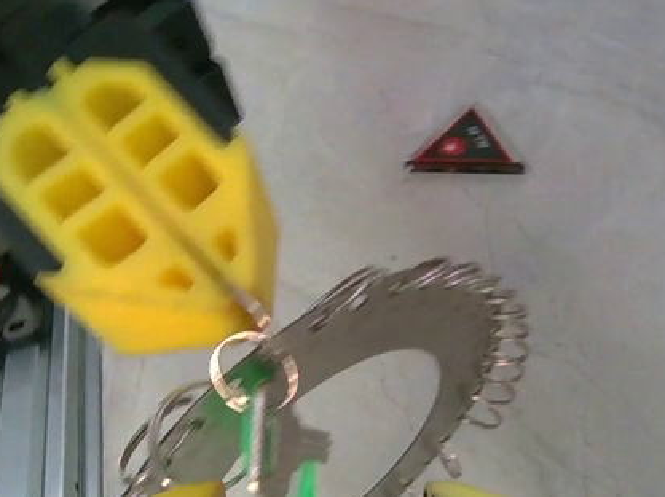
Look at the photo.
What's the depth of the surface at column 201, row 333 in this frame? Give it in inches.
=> 4.8 inches
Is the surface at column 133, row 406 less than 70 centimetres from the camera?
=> yep
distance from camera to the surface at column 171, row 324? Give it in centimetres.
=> 12.0 centimetres
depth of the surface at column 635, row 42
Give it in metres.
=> 0.424 metres
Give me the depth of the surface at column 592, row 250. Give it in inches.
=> 13.0 inches
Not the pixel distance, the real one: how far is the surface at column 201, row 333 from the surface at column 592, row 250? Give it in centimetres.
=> 26.2 centimetres
